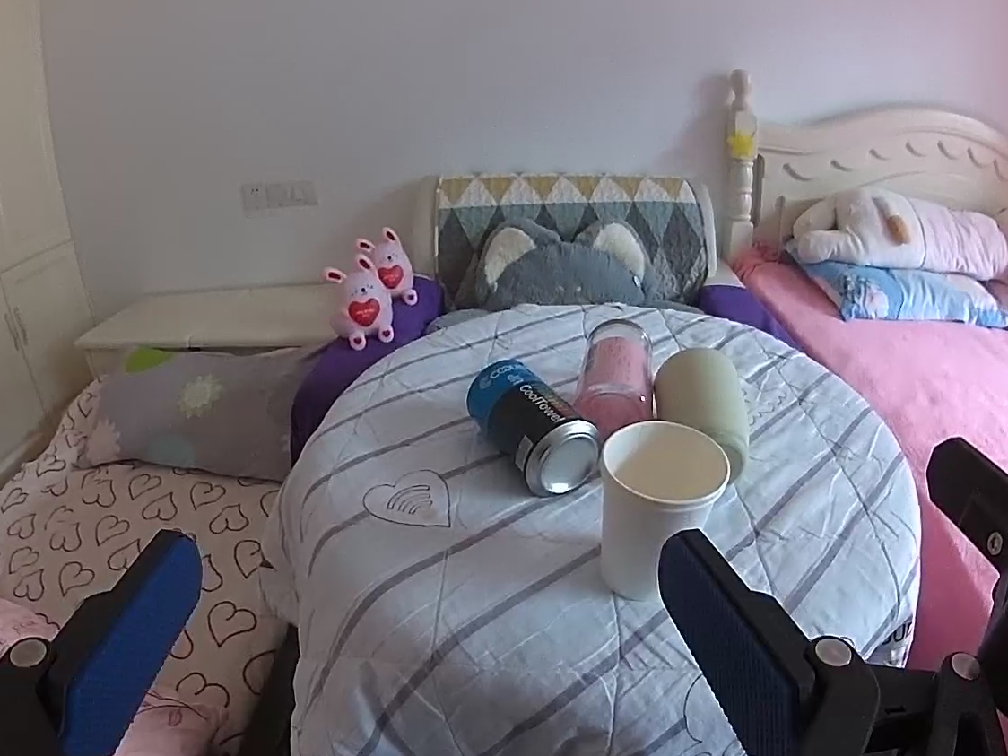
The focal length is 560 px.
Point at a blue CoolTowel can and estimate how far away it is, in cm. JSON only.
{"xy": [520, 413], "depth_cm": 39.6}
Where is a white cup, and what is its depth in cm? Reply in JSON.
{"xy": [664, 474], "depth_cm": 28.4}
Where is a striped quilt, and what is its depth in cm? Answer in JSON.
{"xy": [481, 701], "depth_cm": 27.4}
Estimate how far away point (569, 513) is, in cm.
37.2
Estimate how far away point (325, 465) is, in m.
0.450
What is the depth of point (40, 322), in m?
1.643
